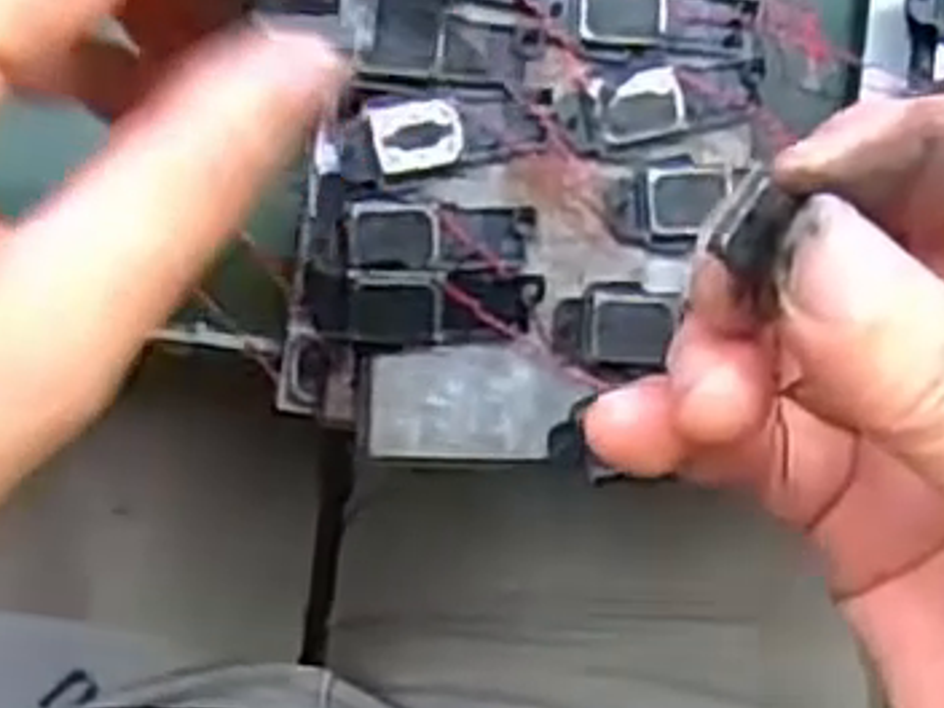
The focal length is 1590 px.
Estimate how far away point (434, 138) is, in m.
0.28
